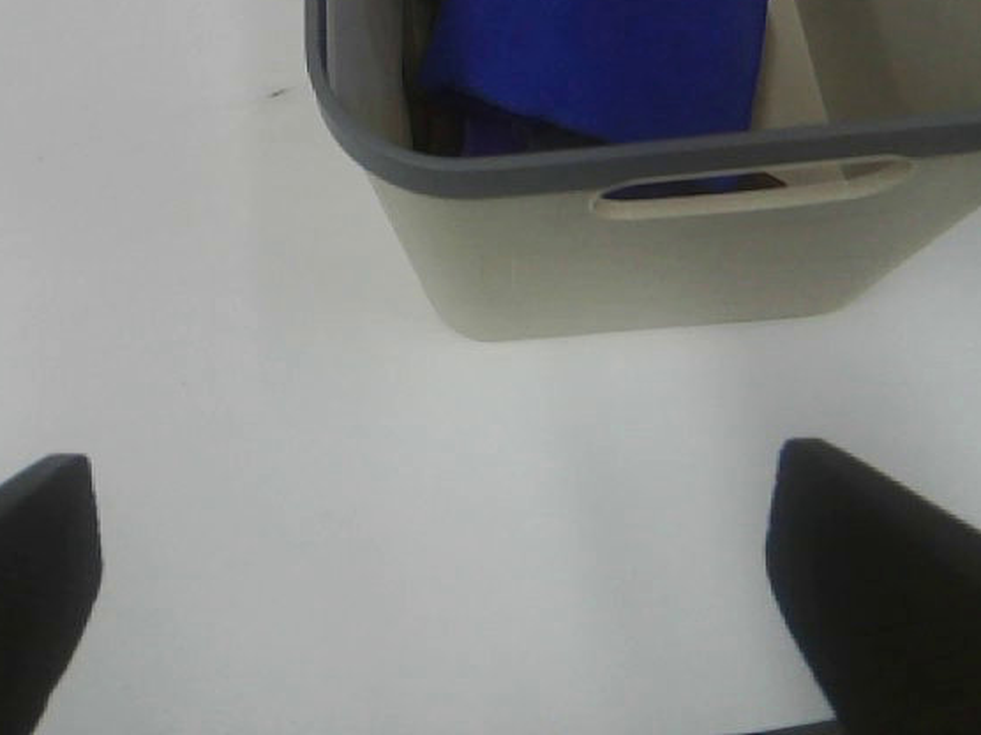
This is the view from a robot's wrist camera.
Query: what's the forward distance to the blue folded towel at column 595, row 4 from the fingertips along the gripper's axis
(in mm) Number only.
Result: 335
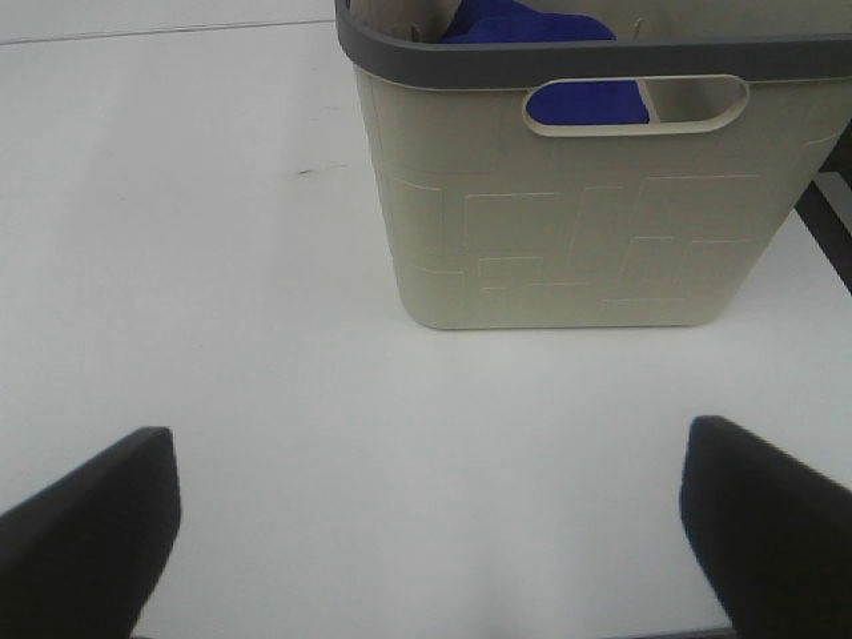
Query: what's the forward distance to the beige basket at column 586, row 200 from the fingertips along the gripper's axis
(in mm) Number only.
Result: 219
